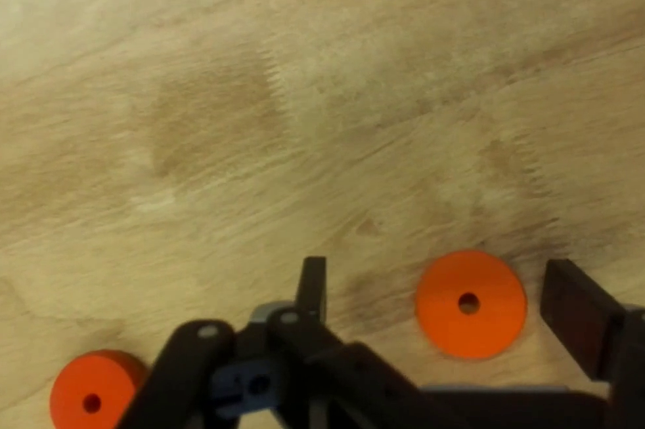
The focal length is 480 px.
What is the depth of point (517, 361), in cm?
16.9
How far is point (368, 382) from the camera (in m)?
0.088
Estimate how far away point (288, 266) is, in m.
0.183
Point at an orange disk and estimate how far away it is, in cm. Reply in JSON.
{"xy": [470, 291], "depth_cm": 16.4}
